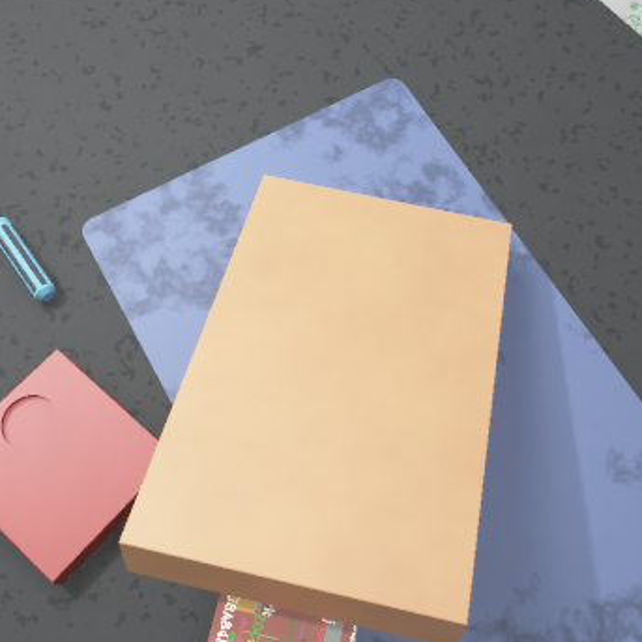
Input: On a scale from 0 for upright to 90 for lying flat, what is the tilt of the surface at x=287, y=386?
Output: 74 deg.
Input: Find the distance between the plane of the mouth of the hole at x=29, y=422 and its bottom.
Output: 0.3 cm.
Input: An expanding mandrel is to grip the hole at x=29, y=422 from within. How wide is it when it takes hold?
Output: 3.3 cm.
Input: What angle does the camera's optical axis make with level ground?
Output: 67 deg.
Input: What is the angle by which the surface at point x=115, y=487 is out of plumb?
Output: 90 deg.
